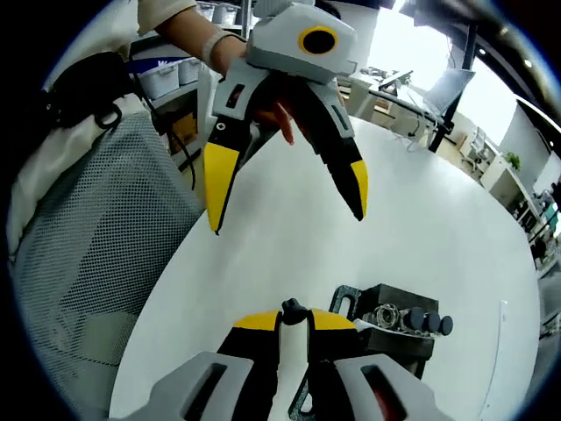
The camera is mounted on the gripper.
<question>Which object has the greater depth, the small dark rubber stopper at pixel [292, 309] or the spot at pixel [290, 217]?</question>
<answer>The spot at pixel [290, 217]</answer>
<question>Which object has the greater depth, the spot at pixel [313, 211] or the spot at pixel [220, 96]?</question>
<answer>The spot at pixel [313, 211]</answer>
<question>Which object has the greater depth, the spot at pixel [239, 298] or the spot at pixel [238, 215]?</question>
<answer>The spot at pixel [238, 215]</answer>
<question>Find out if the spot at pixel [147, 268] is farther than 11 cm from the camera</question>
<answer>Yes</answer>
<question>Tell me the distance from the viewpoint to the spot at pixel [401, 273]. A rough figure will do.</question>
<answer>20 cm</answer>
